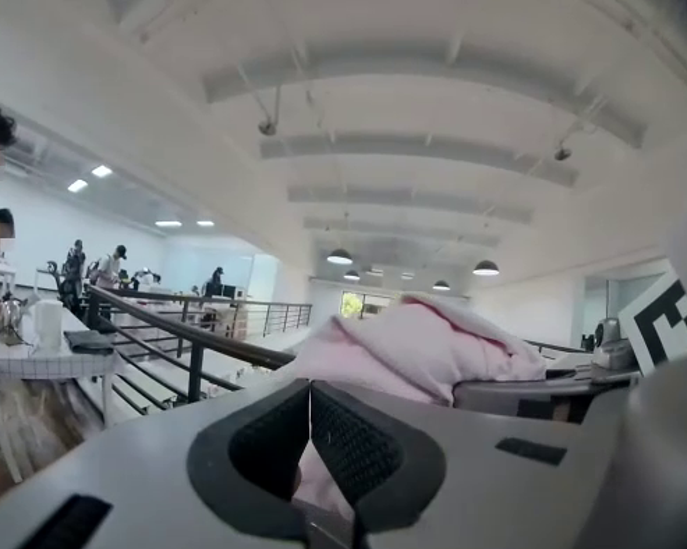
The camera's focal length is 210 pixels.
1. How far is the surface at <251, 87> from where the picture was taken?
138.4 cm
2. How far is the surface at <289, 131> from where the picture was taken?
281.8 cm
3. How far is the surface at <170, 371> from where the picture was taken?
192.2 cm
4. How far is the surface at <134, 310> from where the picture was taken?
95.0 cm
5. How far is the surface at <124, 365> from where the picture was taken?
78.2 cm
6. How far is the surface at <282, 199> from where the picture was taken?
445.0 cm
